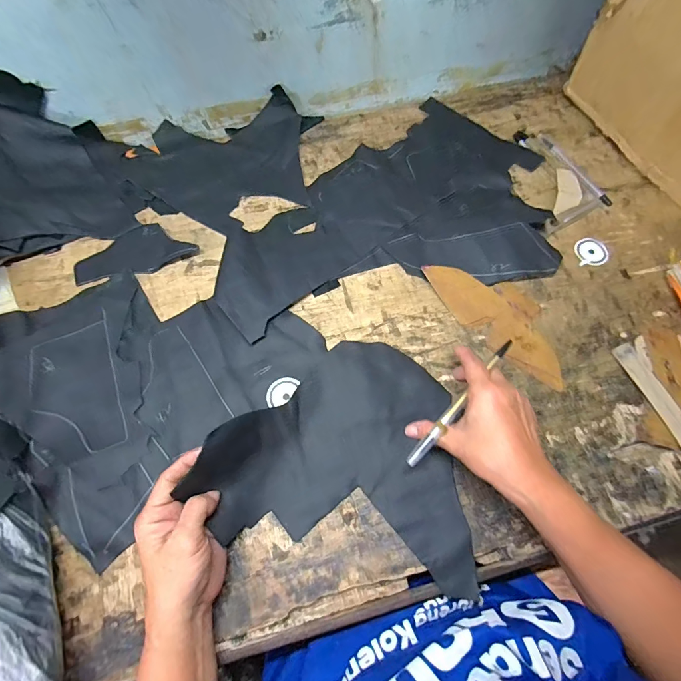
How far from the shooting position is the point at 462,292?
1.438ft

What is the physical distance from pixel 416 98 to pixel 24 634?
0.751 m

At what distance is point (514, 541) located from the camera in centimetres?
33.5

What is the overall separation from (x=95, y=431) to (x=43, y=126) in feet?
1.348

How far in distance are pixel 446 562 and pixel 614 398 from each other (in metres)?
0.244

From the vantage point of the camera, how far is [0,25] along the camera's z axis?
403 millimetres

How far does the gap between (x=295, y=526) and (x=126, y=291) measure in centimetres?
32.6

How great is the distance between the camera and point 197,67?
0.489 meters

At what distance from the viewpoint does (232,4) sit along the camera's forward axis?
0.442 m

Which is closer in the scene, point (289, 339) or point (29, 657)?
point (29, 657)

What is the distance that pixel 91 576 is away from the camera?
0.317 meters

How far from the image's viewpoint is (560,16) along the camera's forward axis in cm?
54.1

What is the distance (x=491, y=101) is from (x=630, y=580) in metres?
0.636

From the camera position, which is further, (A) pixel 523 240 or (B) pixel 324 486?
(A) pixel 523 240

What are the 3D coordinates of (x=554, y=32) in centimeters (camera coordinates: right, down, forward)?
(31.9, -45.8, 56.3)

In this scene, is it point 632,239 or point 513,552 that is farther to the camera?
point 632,239

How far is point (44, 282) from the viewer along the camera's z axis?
44.9 centimetres

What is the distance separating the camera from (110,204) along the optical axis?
49.0 cm

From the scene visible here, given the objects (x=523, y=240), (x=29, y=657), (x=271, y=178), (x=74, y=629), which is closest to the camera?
(x=29, y=657)

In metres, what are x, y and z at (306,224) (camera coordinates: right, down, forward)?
(-0.044, -0.150, 0.482)

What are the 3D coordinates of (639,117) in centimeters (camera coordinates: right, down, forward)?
(38.5, -28.7, 48.6)

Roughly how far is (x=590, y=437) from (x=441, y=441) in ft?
0.544

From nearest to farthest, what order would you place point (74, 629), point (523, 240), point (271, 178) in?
1. point (74, 629)
2. point (523, 240)
3. point (271, 178)
